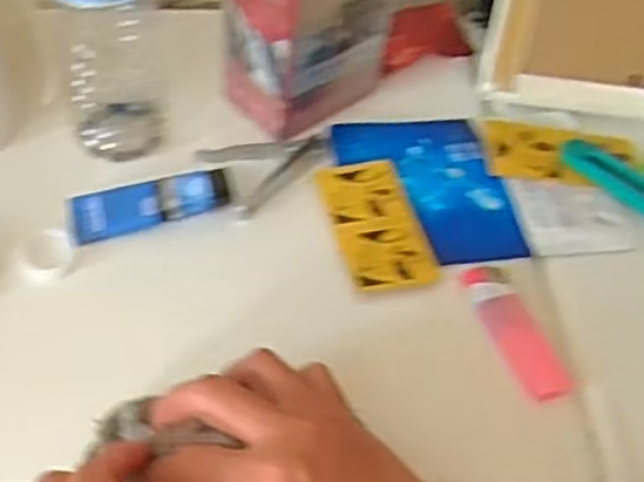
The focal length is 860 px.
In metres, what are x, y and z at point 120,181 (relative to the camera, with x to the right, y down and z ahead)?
(-0.126, -0.037, 0.525)

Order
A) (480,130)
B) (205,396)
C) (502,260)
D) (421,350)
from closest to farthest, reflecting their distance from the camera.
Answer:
1. (205,396)
2. (421,350)
3. (502,260)
4. (480,130)

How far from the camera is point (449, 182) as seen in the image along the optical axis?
1.789 ft

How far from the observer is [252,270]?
0.49 m

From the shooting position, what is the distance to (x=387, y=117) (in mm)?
585

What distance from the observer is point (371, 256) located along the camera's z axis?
1.635 feet

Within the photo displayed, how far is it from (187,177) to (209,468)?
0.20m

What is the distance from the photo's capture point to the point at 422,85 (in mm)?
610

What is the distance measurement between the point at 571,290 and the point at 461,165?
0.338ft

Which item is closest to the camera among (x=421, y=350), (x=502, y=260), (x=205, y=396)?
(x=205, y=396)

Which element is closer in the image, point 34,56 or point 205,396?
point 205,396

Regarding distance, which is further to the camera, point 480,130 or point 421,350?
point 480,130

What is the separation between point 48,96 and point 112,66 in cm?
6.1

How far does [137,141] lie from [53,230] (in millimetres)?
91

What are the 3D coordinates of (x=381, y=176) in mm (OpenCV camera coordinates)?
(36, -40, 542)

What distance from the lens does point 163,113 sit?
22.07 inches

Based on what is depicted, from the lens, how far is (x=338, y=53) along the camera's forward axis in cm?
55.3

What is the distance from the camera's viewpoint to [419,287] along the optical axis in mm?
483

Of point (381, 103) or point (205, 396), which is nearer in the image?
point (205, 396)

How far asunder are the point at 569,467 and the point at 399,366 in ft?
0.31

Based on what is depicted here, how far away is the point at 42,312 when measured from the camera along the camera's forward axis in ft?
1.49

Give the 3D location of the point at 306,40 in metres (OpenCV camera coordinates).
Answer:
(-0.010, -0.119, 0.516)

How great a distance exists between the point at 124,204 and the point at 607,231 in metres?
0.28
